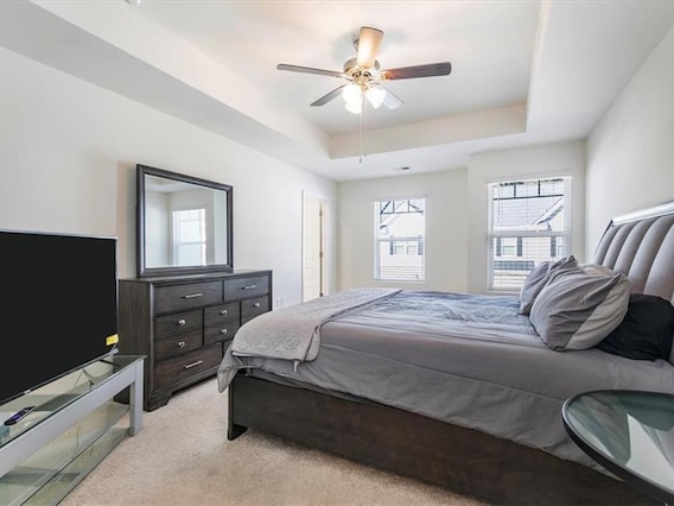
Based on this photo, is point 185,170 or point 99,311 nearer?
point 99,311

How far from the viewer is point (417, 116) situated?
4073 millimetres

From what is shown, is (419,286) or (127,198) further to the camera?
(419,286)

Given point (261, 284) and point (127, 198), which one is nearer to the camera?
point (127, 198)

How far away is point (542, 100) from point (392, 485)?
3193mm

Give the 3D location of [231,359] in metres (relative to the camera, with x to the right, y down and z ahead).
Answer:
(-0.62, 0.62, 1.98)

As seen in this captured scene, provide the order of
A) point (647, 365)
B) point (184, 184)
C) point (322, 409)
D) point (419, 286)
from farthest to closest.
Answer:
point (419, 286)
point (184, 184)
point (322, 409)
point (647, 365)

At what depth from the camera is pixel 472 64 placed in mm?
2960

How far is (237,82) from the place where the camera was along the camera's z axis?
3119mm

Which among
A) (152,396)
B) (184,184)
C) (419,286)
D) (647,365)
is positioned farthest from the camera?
(419,286)

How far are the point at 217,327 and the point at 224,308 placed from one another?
0.59ft

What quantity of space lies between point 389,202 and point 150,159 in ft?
13.2

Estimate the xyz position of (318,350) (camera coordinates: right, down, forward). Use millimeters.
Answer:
(-98, 512, 1775)

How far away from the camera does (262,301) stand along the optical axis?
3556 millimetres

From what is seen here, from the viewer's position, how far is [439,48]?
271 cm

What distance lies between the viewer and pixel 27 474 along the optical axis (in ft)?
5.11

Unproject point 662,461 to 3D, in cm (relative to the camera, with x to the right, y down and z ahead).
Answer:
(77, 49, 82)

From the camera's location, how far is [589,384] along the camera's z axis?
130 centimetres

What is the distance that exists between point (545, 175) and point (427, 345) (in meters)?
3.65

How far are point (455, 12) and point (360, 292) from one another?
220cm

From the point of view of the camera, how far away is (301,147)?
422cm

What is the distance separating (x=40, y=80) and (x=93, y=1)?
0.69 meters

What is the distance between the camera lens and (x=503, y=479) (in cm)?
143
